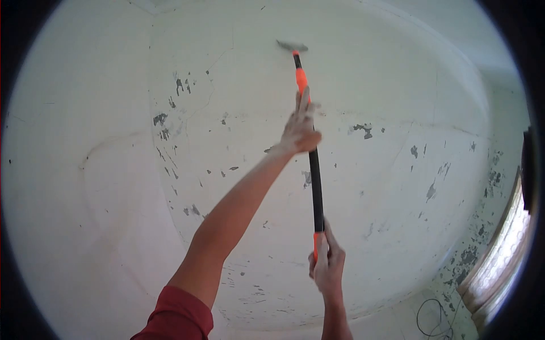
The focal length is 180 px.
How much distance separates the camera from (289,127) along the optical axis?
40.0cm

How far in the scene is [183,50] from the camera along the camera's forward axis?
0.49 m

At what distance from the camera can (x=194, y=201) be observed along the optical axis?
27.89 inches

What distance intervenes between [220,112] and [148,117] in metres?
0.32

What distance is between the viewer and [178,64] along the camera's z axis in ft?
1.68

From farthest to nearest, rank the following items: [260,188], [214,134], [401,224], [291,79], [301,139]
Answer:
[401,224] → [214,134] → [291,79] → [301,139] → [260,188]

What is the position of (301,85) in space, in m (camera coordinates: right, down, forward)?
(0.091, -0.237, 0.440)

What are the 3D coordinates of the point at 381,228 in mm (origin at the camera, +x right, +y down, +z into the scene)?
(617, 317, 776)

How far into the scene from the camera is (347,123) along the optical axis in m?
0.59

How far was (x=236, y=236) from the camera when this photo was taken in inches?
11.97

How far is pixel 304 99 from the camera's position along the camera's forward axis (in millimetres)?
410

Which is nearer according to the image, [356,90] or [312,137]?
[312,137]

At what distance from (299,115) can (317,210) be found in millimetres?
221

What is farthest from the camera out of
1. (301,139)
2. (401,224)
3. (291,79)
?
(401,224)

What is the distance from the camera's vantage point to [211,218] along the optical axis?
0.29 meters

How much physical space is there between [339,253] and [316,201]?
125 millimetres

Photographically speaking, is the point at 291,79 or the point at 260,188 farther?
the point at 291,79

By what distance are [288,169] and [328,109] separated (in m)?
0.27

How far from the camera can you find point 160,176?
2.152 ft

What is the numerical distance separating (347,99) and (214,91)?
48.7 centimetres

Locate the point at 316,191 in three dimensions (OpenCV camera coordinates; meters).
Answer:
(0.103, 0.045, 0.370)

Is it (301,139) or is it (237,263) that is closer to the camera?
(301,139)

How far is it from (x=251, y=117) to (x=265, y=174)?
0.33m
